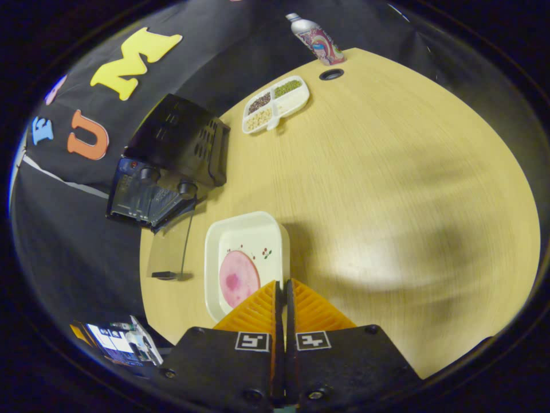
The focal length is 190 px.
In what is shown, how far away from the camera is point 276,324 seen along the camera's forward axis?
84 millimetres

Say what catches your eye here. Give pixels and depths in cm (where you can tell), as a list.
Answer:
- bottle [317,40]
- wooden table [382,189]: 16.3 cm
- divided snack tray [275,103]: 30.9 cm
- black electric oven [171,160]: 25.4 cm
- white square plate [245,238]: 20.7 cm

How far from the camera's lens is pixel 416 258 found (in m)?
0.12

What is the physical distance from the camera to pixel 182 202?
14.13 inches

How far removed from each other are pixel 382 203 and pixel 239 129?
35.3 cm

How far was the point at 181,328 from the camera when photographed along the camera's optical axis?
13.16 inches

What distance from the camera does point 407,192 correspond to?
14.5cm

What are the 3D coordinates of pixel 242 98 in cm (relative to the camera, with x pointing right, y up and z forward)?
(-11.5, 42.0, 53.1)

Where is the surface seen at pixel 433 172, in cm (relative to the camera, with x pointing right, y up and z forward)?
(15.6, 3.9, 12.9)

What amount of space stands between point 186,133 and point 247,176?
0.16 metres

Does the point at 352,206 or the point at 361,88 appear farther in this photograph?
the point at 361,88

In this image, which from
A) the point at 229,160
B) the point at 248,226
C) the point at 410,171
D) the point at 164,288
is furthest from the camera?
the point at 164,288

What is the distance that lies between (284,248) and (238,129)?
0.35 m

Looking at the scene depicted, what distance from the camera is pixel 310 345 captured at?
5.6 cm

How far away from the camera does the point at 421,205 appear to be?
0.435 ft

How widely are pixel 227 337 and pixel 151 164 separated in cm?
27.1

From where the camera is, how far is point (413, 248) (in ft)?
0.42

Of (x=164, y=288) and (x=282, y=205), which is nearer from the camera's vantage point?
(x=282, y=205)
